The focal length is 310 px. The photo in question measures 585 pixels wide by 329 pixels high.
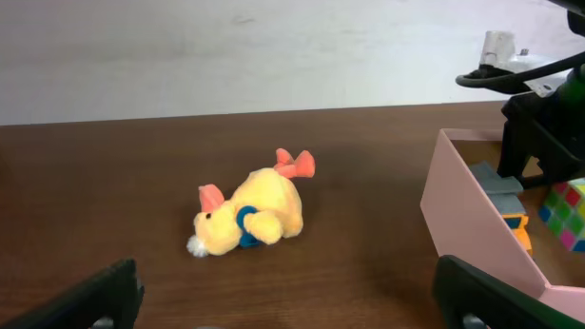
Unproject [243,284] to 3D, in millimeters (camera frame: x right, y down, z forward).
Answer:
(-45, 112, 287)

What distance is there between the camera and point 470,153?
31.3 cm

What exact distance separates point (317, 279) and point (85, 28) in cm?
56.3

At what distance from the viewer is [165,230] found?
349 mm

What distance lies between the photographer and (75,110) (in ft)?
1.95

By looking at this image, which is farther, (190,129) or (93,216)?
(190,129)

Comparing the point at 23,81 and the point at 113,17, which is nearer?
the point at 113,17

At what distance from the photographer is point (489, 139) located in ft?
1.00

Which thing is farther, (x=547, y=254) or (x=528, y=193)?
(x=528, y=193)

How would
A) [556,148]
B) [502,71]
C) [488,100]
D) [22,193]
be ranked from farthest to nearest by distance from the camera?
1. [488,100]
2. [22,193]
3. [502,71]
4. [556,148]

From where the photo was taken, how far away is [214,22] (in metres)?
0.53

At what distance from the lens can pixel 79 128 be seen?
1.920ft

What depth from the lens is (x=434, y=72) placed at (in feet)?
1.95

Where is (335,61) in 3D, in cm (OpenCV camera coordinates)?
(8.0, -19.2, 57.5)

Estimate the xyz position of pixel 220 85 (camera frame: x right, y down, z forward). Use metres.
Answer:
(-0.137, -0.151, 0.587)

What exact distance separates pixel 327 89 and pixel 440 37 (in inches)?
8.84

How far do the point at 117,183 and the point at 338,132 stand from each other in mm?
350

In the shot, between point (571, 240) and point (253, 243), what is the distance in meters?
0.32

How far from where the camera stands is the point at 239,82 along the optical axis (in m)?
0.59

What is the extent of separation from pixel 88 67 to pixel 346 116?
19.03 inches

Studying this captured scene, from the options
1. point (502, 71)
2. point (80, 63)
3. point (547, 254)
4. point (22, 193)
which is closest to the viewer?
point (502, 71)

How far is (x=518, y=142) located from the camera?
0.26 m

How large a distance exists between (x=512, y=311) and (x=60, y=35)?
0.69 meters
